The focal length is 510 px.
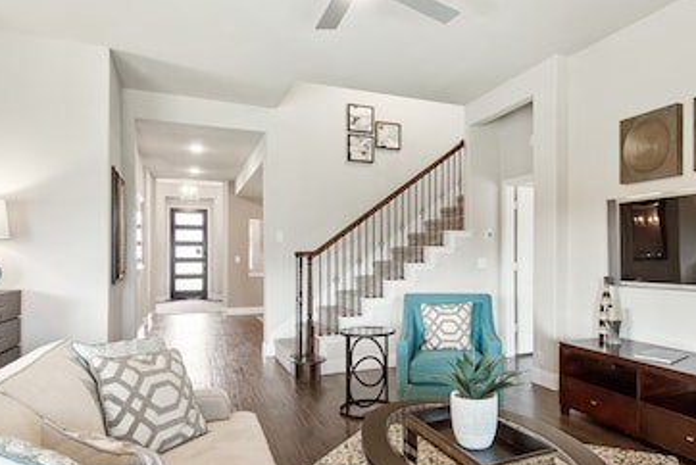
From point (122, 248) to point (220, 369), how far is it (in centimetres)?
155

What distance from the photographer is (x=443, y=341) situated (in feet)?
12.6

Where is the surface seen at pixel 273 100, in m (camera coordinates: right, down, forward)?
(-0.78, -1.48, 6.05)

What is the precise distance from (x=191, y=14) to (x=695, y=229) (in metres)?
3.77

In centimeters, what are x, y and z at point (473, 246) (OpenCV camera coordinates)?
(144, 17, 557)

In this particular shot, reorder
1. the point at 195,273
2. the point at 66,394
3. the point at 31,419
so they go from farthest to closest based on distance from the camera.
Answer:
the point at 195,273
the point at 66,394
the point at 31,419

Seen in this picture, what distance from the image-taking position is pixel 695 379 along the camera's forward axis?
2521 millimetres

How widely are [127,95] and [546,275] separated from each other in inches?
187

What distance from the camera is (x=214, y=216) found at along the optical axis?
12.7 metres

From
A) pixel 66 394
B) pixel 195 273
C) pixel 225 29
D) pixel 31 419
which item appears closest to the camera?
pixel 31 419

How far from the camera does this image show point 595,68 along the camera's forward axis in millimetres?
3973

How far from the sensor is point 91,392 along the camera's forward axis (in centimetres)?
200

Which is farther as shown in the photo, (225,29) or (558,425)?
(225,29)

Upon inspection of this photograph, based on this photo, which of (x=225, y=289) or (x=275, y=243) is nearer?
(x=275, y=243)

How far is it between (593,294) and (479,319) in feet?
3.21

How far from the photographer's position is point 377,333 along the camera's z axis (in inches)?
165

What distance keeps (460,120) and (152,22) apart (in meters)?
4.26

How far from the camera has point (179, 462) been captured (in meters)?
1.93

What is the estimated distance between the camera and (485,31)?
3862 mm

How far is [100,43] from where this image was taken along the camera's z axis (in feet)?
14.9

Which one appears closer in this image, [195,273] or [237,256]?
[237,256]

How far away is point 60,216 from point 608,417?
440 cm

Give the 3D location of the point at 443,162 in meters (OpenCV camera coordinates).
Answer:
(1.24, -0.88, 6.39)
